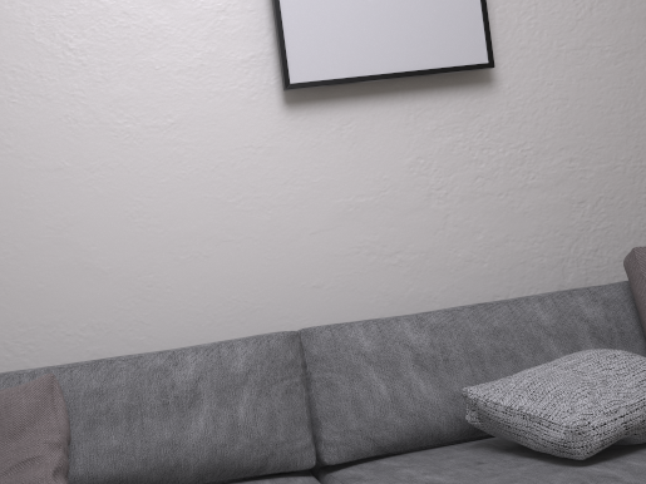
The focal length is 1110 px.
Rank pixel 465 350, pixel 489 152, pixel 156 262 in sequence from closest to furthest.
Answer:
pixel 465 350
pixel 156 262
pixel 489 152

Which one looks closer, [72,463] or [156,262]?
[72,463]

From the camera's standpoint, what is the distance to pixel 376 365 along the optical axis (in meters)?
2.62

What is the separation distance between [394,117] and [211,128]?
497mm

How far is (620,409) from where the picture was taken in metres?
2.21

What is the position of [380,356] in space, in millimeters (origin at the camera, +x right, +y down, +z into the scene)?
(135, 270, 2629)

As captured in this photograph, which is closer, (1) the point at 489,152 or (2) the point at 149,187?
(2) the point at 149,187

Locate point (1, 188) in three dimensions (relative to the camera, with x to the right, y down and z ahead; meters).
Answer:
(-0.81, -0.13, 2.77)

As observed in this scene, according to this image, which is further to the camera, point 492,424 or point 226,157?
point 226,157

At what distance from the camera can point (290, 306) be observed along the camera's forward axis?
293cm

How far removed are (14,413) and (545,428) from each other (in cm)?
110

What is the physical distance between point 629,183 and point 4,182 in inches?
66.9

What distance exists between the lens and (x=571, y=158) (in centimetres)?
311

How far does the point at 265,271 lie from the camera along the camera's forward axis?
292 cm

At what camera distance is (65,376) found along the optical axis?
2.49 m

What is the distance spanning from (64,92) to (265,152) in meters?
0.54

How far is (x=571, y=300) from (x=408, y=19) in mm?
845

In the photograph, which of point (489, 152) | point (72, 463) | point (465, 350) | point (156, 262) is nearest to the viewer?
point (72, 463)

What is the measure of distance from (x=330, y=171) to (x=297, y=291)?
33 cm

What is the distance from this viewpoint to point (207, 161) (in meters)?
2.89

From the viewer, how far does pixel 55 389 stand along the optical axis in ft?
7.92

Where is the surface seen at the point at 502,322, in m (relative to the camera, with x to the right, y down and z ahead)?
(0.43, 0.20, 2.72)

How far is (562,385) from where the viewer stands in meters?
2.33
